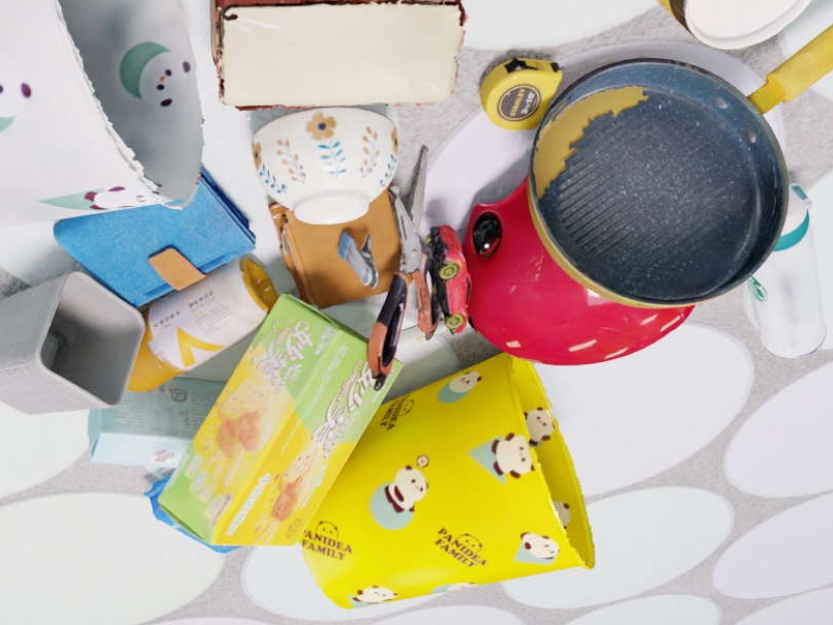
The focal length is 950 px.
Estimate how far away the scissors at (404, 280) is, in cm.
83.3
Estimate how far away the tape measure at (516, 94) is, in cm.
74.4
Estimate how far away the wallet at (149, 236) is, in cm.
77.8
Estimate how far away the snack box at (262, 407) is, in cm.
84.7
